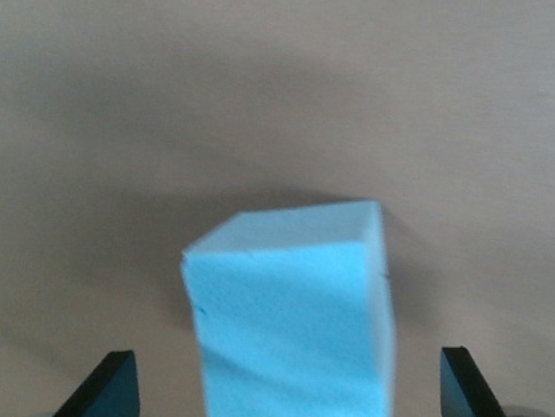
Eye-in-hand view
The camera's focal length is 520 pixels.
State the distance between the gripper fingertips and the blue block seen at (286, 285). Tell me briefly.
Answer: Measured at the fingertips, my distance to the blue block seen at (286, 285) is 3 cm.
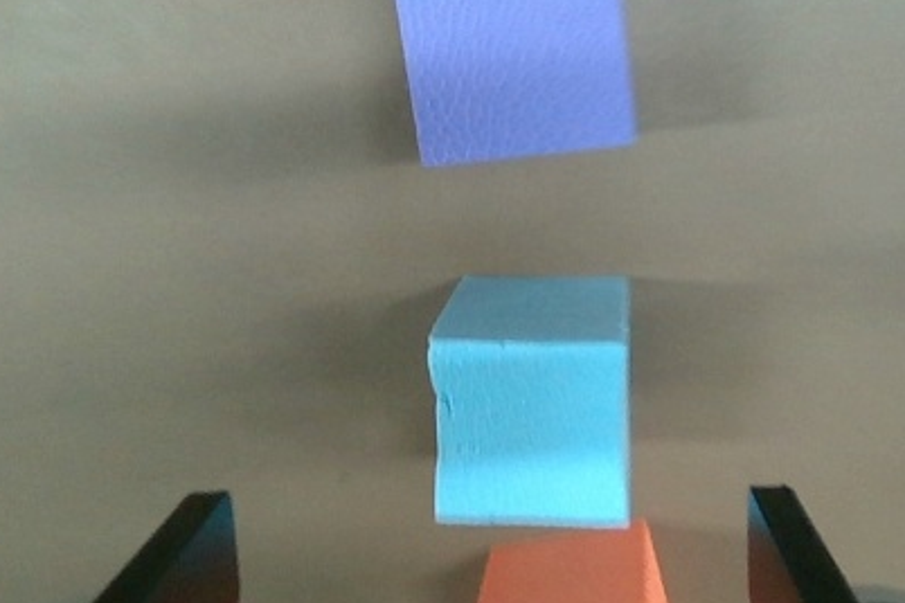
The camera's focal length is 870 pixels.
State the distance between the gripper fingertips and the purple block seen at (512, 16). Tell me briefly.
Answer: Measured at the fingertips, my distance to the purple block seen at (512, 16) is 13 cm.
